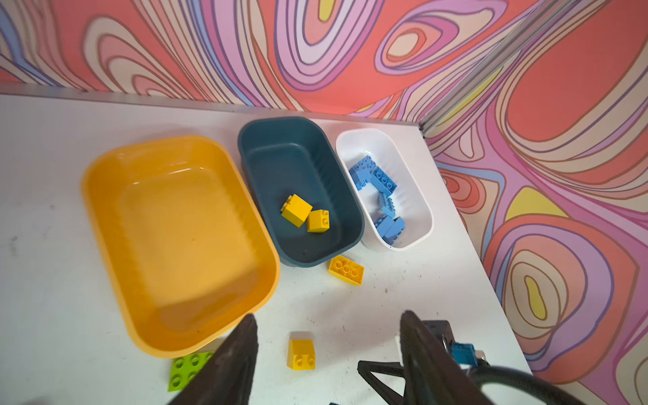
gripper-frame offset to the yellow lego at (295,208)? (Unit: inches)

Shift 1.8 in left, 3.8 in down and 10.8 in forward.

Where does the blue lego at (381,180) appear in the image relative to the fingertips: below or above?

In the image, the blue lego at (381,180) is above the fingertips.

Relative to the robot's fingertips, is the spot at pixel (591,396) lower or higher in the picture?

The spot at pixel (591,396) is lower in the picture.

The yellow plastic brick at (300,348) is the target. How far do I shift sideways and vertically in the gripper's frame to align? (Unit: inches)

It's 1.3 in left and 9.0 in down.

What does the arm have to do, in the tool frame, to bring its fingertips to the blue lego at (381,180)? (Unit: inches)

The hand-frame displacement from the fingertips to the blue lego at (381,180) is 5.1 in right, 4.2 in down and 16.0 in forward.

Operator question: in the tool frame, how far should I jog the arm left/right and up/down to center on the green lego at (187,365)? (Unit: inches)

To center the green lego at (187,365) on the tool axis, the gripper moves 6.3 in left and 7.6 in down.

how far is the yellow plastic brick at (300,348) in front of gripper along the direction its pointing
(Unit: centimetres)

Still 13.5 cm.

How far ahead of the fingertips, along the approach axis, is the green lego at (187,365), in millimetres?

Roughly 95 mm.

